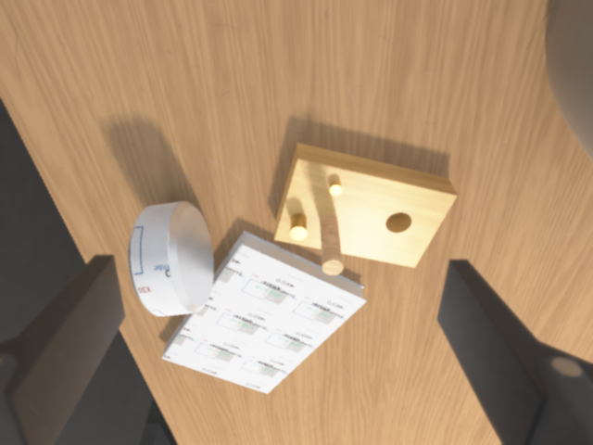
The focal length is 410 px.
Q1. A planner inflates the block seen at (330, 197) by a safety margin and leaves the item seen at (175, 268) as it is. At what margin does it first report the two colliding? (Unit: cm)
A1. 5.7 cm

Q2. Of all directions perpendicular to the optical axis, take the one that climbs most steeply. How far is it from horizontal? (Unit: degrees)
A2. 38 degrees

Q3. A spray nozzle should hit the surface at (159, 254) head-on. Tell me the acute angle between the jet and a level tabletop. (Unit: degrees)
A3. 44 degrees

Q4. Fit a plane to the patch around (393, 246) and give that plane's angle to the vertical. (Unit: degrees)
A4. 90 degrees

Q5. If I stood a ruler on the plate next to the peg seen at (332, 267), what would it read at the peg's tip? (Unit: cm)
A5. 5.3 cm

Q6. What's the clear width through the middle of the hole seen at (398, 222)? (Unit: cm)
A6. 2.0 cm

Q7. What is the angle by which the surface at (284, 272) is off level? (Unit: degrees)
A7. 0 degrees

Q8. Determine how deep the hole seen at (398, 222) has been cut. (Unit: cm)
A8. 2.2 cm

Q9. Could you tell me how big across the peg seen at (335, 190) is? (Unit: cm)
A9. 0.8 cm

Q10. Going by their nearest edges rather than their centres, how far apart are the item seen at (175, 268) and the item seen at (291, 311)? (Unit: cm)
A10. 1.1 cm

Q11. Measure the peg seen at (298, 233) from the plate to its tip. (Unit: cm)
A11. 1.7 cm

